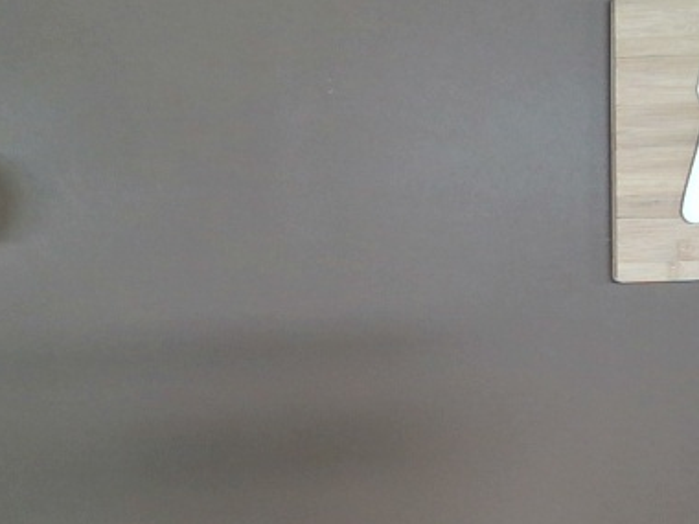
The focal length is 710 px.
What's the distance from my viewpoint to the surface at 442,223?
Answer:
24.4 inches.
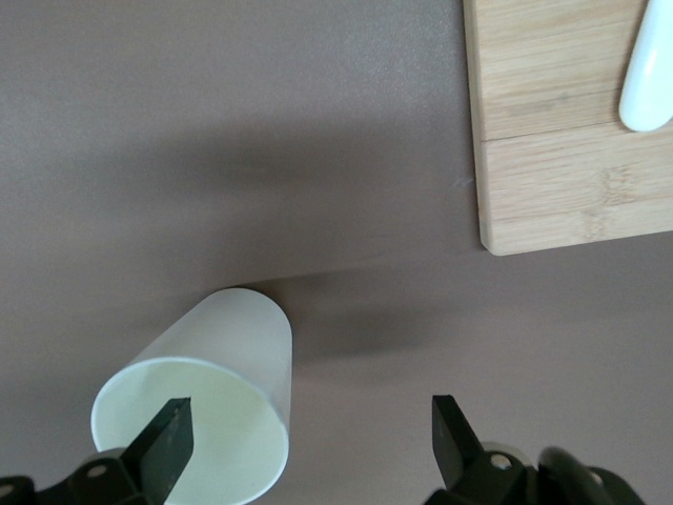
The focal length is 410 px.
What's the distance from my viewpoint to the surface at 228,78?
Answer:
7.3 inches.
